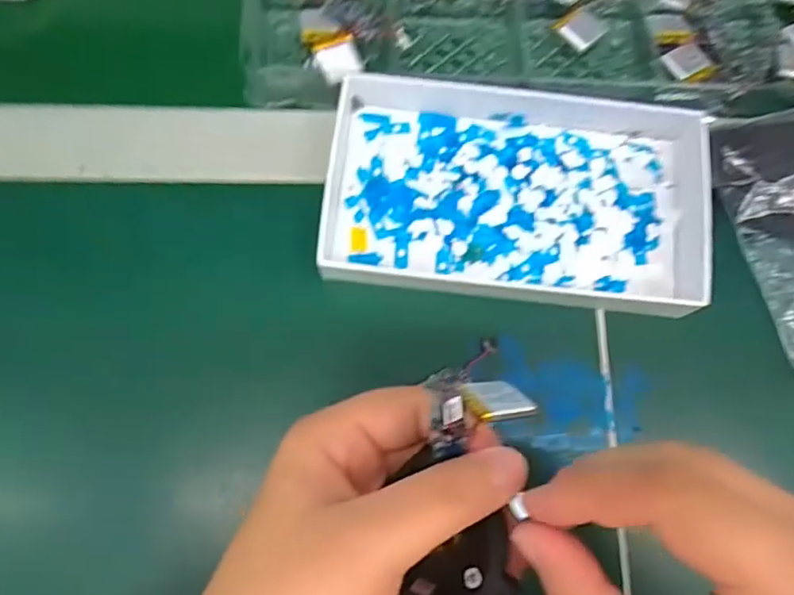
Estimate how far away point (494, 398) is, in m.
0.21
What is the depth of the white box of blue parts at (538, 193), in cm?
29.0
